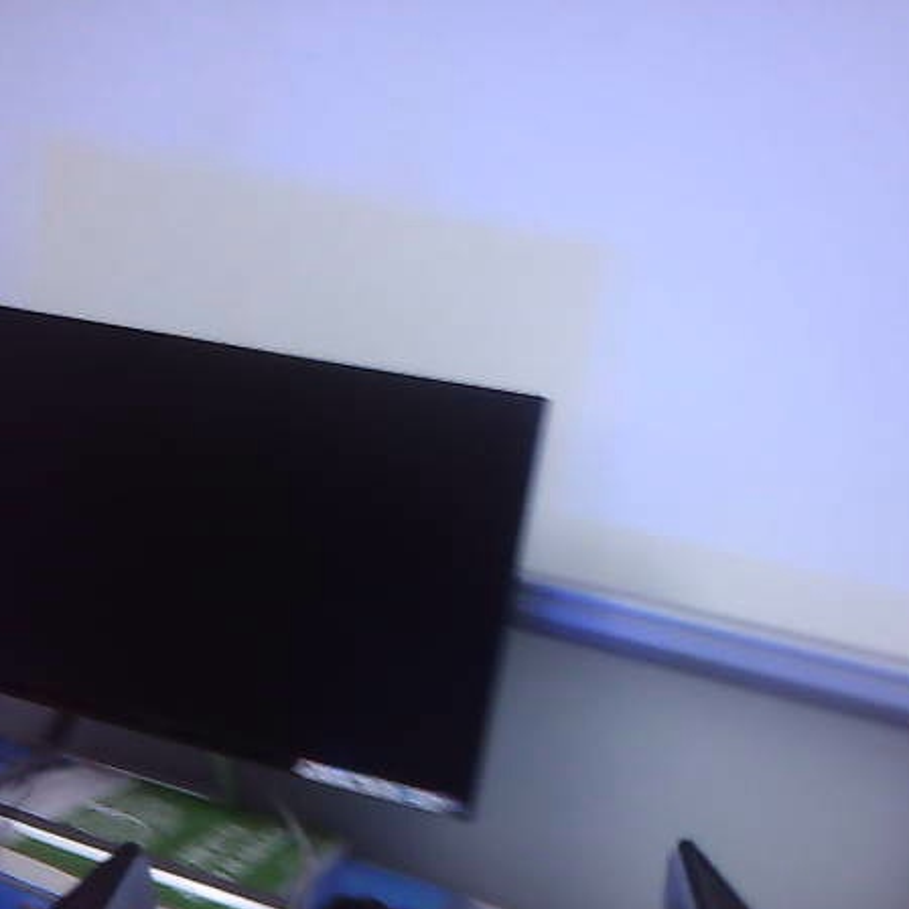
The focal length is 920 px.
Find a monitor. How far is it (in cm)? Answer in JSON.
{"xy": [212, 538], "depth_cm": 72.7}
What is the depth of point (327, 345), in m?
0.836
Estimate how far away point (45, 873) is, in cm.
66.6
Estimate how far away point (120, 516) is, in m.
0.745
